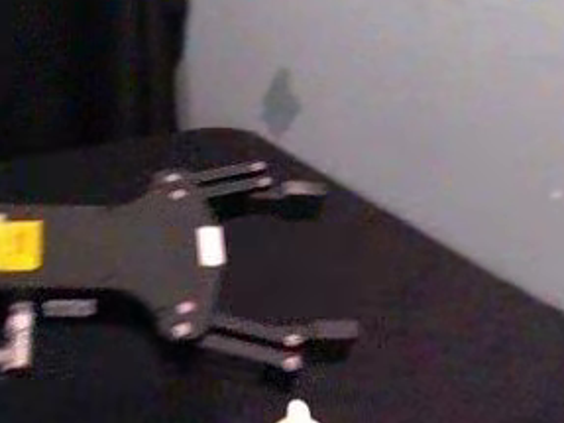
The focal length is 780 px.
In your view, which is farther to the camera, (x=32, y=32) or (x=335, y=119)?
(x=32, y=32)

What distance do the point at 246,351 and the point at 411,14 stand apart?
385 millimetres

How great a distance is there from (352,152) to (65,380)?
1.149 ft

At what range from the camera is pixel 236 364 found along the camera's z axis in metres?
0.290

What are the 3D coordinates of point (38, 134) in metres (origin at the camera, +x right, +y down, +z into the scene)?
(-0.297, -0.093, 0.934)

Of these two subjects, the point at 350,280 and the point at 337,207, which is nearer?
the point at 350,280

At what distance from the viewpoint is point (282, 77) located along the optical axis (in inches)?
30.22

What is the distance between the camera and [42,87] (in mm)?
915

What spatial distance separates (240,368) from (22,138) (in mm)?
716

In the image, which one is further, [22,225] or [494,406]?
[494,406]

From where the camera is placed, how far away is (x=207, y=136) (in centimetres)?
81.0

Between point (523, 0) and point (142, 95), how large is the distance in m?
0.533

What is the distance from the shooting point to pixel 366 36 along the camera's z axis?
64.6 centimetres

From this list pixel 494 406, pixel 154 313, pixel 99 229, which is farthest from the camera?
pixel 494 406

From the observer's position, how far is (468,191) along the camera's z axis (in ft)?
1.913

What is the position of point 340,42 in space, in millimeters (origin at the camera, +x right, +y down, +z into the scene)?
(51, -147, 676)

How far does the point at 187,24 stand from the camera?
3.010 feet

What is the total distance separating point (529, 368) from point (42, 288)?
30.2cm

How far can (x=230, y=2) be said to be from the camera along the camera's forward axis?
32.39 inches

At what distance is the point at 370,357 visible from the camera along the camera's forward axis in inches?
18.74

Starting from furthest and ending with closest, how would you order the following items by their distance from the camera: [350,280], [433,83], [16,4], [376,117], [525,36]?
[16,4] > [376,117] > [433,83] > [350,280] > [525,36]

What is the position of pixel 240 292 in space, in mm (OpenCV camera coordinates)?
(-29, 56, 542)

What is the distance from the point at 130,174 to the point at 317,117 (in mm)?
183
